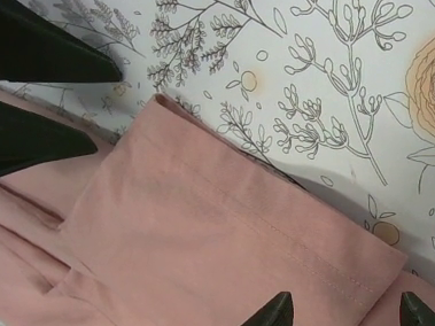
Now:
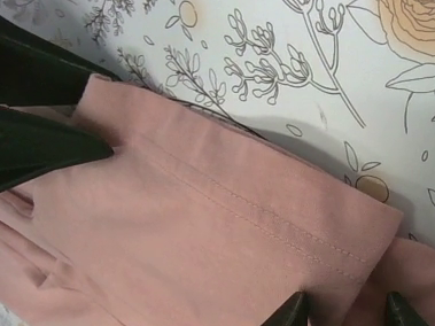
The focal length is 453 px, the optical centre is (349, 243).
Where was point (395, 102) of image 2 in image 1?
[413, 170]
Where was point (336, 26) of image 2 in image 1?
[374, 110]
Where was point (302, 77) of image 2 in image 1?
[340, 142]
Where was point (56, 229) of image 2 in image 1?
[85, 241]
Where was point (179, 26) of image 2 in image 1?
[239, 89]
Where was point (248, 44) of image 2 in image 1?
[298, 111]
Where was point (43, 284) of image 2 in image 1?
[49, 292]
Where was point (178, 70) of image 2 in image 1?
[230, 121]
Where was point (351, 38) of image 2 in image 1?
[384, 120]
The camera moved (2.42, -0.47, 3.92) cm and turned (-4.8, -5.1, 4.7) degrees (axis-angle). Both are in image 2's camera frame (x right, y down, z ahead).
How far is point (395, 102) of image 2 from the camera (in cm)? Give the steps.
Match in image 1: (413, 170)
Lens distortion: small
With the camera's turn undone = (413, 170) rotated by (4.8, 5.1, -4.7) degrees = (448, 122)
Disparity in x = 448 - 395 = 53 px
Pixels from centre = 448 - 349 = 99 px
Depth = (focal length * move right - pixels from centre * move ahead) / disparity = (453 * 2.42 - 99 * 3.92) / 53 = (1096.26 - 388.08) / 53 = 708.18 / 53 = 13.4 cm
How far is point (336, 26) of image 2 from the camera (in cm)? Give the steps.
Match in image 1: (374, 110)
Lens distortion: small
With the camera's turn undone = (374, 110) rotated by (4.8, 5.1, -4.7) degrees = (403, 63)
Disparity in x = 403 - 336 = 67 px
Pixels from centre = 403 - 349 = 54 px
Depth = (focal length * move right - pixels from centre * move ahead) / disparity = (453 * 2.42 - 54 * 3.92) / 67 = (1096.26 - 211.68) / 67 = 884.58 / 67 = 13.2 cm
